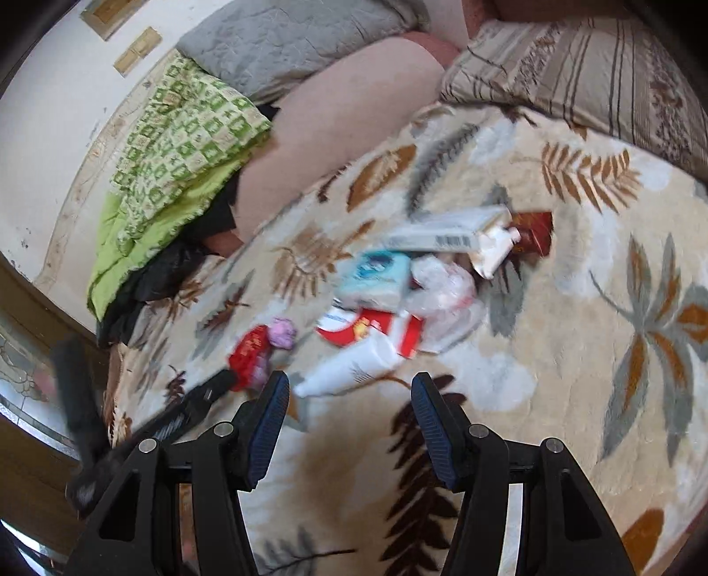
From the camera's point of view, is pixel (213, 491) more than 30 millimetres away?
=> Yes
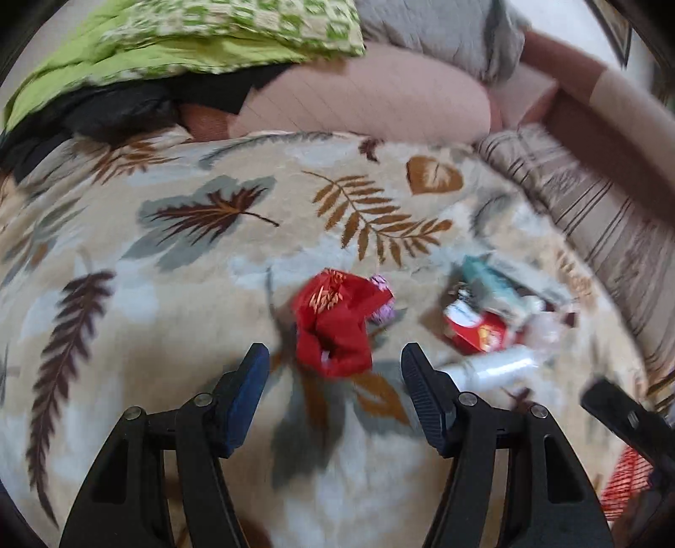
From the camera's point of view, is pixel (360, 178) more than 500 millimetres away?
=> No
